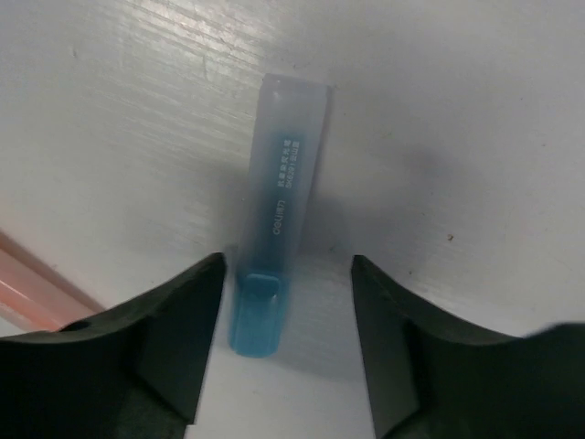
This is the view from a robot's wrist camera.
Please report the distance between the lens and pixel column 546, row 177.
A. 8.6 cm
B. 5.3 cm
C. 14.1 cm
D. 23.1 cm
C
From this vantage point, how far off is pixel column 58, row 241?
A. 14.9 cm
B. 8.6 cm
A
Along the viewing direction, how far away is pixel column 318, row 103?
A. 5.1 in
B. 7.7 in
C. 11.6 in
A
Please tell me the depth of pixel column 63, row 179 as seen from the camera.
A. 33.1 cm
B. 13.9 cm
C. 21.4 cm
B
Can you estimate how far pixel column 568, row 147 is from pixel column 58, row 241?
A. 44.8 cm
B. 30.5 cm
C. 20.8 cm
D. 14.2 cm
C
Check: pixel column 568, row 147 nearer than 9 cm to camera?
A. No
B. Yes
A
